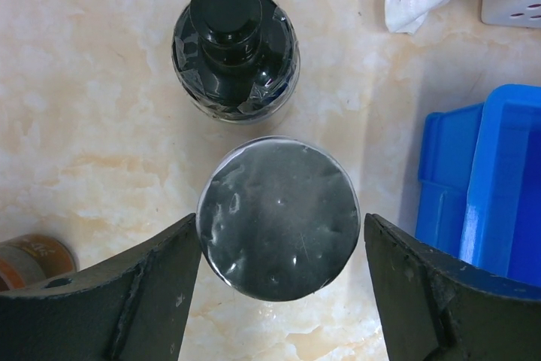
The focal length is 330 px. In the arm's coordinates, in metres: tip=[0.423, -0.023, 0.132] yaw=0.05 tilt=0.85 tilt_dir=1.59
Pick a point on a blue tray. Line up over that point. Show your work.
Blue tray: pixel (508, 165)
Where the gripper would land: (282, 222)
Offset right in the image ~ 0.187 m
Offset up in the image ~ 0.031 m
Image right, in the arm's axes = (cos(yaw), sin(yaw)) = (cos(0.05), sin(0.05)) = (0.999, 0.050)
Image up, in the arm's axes = (-sin(yaw), cos(yaw)) = (-0.050, 0.999)
Move = offset right * image right + offset up * image up = 0.187 * (0.999, 0.050) + 0.031 * (-0.050, 0.999) = (0.185, 0.040) m
Target = tip + move = (0.423, -0.023) + (0.185, 0.040) = (0.608, 0.017) m
Distance to move = sqrt(0.185**2 + 0.040**2) = 0.189 m
Lined up before moving (within 0.02 m)? 0.189 >= 0.02, so no
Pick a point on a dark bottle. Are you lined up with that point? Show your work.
Dark bottle: pixel (236, 50)
Where the gripper would land: (282, 222)
Offset right in the image ~ -0.019 m
Offset up in the image ~ 0.070 m
Image right, in the arm's axes = (cos(yaw), sin(yaw)) = (cos(0.05), sin(0.05)) = (0.999, 0.050)
Image up, in the arm's axes = (-sin(yaw), cos(yaw)) = (-0.050, 0.999)
Move = offset right * image right + offset up * image up = -0.019 * (0.999, 0.050) + 0.070 * (-0.050, 0.999) = (-0.022, 0.069) m
Target = tip + move = (0.423, -0.023) + (-0.022, 0.069) = (0.401, 0.046) m
Distance to move = sqrt((-0.022)**2 + 0.069**2) = 0.072 m
Lined up (within 0.02 m)? 0.072 >= 0.02, so no
